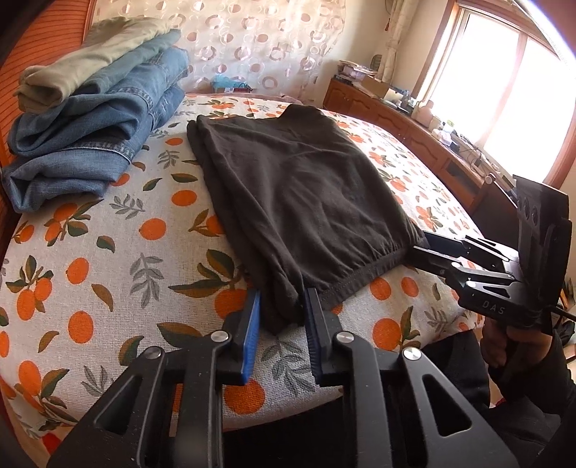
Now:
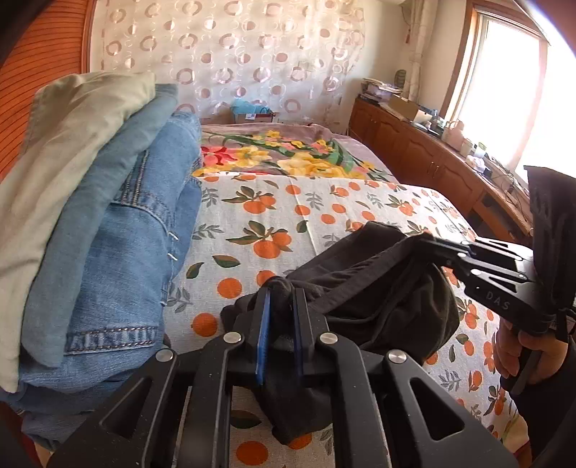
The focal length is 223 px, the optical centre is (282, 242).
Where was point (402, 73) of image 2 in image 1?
[378, 58]
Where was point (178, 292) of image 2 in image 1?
[160, 131]
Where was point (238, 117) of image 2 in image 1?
[217, 90]
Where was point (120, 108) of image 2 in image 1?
[155, 29]
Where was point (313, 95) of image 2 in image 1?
[290, 73]
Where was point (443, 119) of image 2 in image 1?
[414, 99]
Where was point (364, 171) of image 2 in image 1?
hidden
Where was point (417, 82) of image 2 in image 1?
[391, 66]
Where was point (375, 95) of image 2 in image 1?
[350, 75]
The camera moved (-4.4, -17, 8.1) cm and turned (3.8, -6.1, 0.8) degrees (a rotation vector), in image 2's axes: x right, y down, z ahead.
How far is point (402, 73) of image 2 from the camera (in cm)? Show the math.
Same point in image 1: (378, 58)
Lens distortion: too large to triangulate
Depth: about 151.2 cm
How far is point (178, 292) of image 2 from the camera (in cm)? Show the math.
Same point in image 1: (160, 131)
Lens distortion: too large to triangulate
Depth: about 17.6 cm
